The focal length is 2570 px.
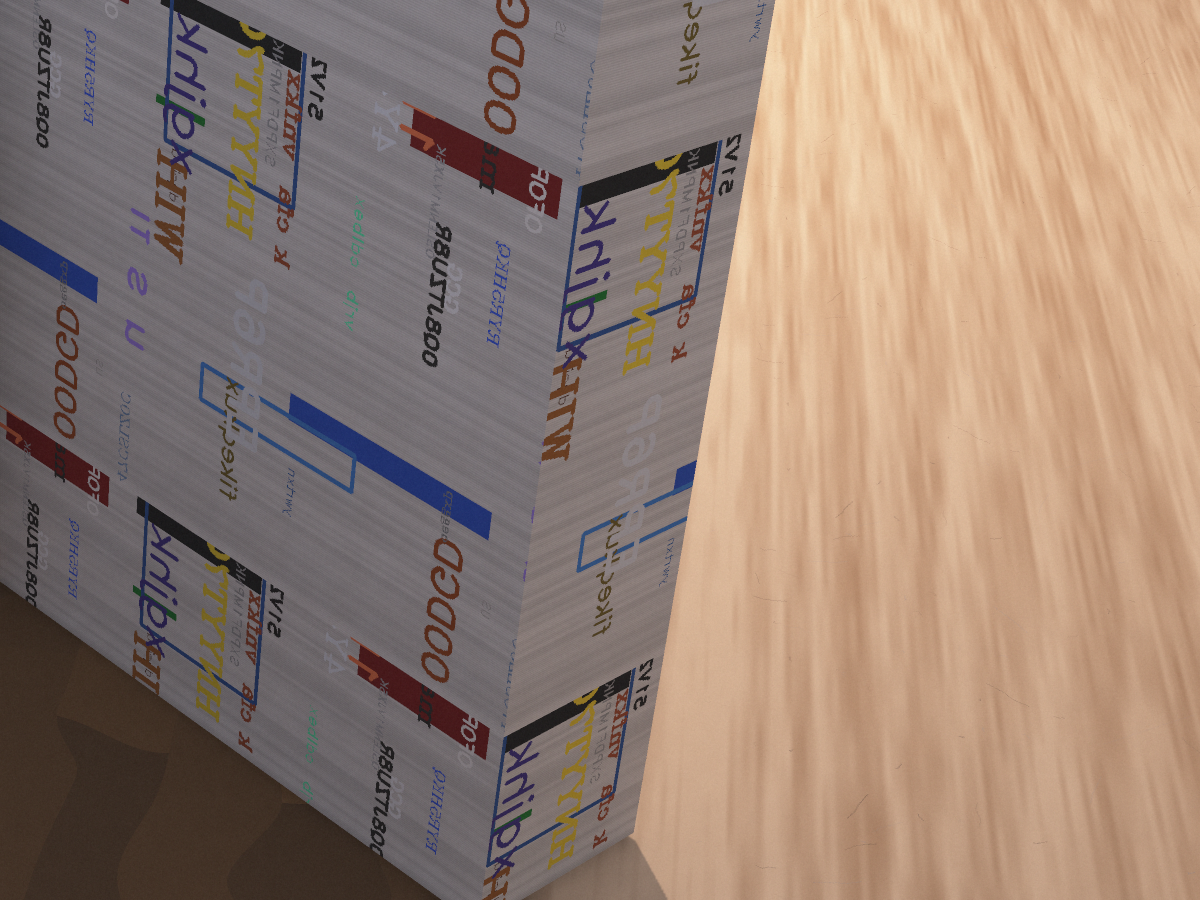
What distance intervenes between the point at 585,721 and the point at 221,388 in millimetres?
117

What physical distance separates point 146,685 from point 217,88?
17.3 cm

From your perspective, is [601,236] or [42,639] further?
[42,639]

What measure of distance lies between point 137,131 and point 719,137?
0.485 ft

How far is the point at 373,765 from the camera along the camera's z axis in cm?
61.5

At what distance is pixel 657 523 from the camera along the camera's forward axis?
0.591 m

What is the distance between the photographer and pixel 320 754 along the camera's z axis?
629 mm

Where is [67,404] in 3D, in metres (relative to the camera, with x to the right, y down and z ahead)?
(-0.136, -0.012, 0.658)

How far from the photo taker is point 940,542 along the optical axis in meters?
0.792

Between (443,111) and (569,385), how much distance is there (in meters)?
0.063

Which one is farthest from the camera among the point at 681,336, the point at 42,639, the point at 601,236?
the point at 42,639

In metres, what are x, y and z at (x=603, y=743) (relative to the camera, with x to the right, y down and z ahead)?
(0.001, 0.070, 0.615)

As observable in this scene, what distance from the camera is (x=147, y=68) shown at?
595 millimetres

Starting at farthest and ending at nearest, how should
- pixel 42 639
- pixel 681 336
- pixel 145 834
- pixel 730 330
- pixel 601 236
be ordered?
1. pixel 730 330
2. pixel 42 639
3. pixel 145 834
4. pixel 681 336
5. pixel 601 236

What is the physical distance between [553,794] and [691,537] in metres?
0.181

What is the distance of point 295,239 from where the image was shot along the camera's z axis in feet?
1.894

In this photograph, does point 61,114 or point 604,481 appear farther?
point 61,114

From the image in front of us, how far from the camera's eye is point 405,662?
595 mm

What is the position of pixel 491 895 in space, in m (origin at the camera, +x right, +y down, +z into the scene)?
(-0.026, 0.105, 0.605)

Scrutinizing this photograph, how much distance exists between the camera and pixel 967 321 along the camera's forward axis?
0.933 m

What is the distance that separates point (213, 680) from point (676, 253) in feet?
0.598

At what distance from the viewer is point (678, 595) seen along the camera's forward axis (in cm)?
74.6
